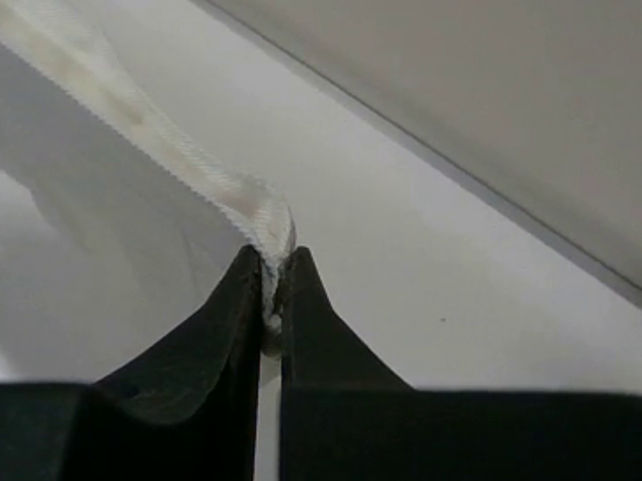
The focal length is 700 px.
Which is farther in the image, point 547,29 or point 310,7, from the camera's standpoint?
point 310,7

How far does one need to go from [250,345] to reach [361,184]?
2.108ft

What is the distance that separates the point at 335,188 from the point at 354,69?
0.454 feet

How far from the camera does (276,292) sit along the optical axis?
11.8 cm

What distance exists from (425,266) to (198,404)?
63.9 cm

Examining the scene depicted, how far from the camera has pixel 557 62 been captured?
58.7 centimetres

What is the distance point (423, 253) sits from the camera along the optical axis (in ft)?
2.312

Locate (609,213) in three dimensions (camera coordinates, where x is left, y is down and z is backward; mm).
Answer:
(-281, -28, -682)

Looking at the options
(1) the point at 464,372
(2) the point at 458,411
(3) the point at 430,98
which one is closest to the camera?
(2) the point at 458,411

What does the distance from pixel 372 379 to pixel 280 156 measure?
2.160ft

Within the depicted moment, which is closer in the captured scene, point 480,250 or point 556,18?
point 556,18

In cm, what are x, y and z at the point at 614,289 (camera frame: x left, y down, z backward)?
(-30.0, 4.9, -72.1)

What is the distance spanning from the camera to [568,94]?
1.991 ft

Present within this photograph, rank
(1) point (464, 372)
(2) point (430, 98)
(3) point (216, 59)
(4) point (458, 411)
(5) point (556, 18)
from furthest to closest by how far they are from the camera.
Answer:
(3) point (216, 59)
(2) point (430, 98)
(1) point (464, 372)
(5) point (556, 18)
(4) point (458, 411)

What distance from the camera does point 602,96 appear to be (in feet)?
1.923

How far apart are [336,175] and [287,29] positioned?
0.185 metres

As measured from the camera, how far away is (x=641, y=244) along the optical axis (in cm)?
68.9

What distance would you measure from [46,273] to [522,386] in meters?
0.449

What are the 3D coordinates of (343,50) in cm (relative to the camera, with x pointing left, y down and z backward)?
(-2.5, -20.7, -74.1)

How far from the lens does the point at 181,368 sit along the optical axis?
0.084m

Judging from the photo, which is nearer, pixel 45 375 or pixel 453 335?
pixel 45 375

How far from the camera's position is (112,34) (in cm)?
76.9

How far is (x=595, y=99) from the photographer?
59.3cm
